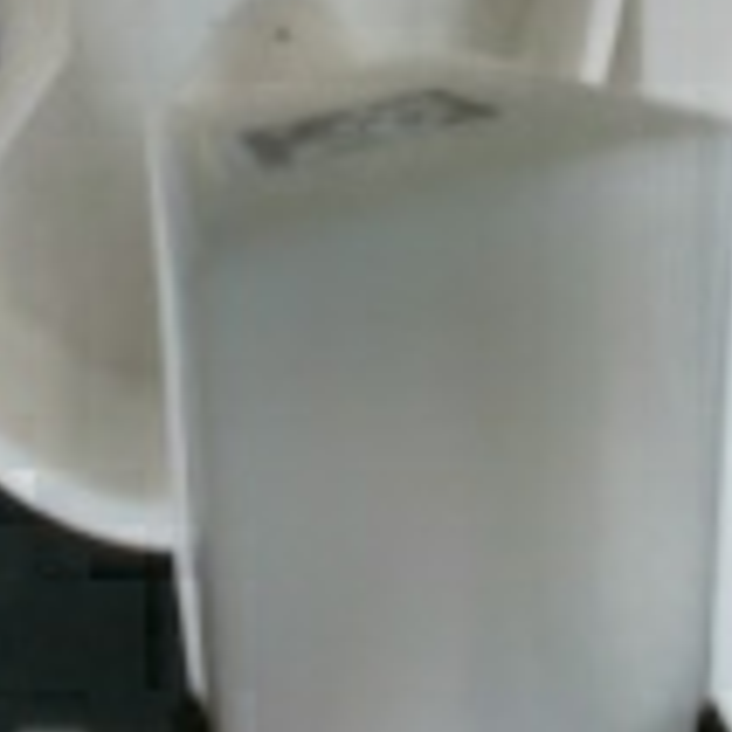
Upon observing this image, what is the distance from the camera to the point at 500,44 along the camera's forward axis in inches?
6.11

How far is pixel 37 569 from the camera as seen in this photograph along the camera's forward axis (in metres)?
0.175

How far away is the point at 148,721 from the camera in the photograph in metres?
0.186

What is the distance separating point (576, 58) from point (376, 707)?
82 millimetres

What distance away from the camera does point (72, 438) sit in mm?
156

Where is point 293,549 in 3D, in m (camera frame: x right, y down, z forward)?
(-0.005, 0.007, 0.077)

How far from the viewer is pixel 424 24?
0.153 meters

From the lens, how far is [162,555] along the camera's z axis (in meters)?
0.178

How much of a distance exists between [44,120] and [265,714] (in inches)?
3.47

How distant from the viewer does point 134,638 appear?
182mm

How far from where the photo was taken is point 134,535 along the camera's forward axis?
156 mm

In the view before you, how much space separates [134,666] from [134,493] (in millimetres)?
31

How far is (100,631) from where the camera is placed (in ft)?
0.591

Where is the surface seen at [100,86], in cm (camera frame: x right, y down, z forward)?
(-3.7, -2.2, 15.1)

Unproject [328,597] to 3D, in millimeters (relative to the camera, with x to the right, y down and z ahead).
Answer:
(-3, 9, 78)
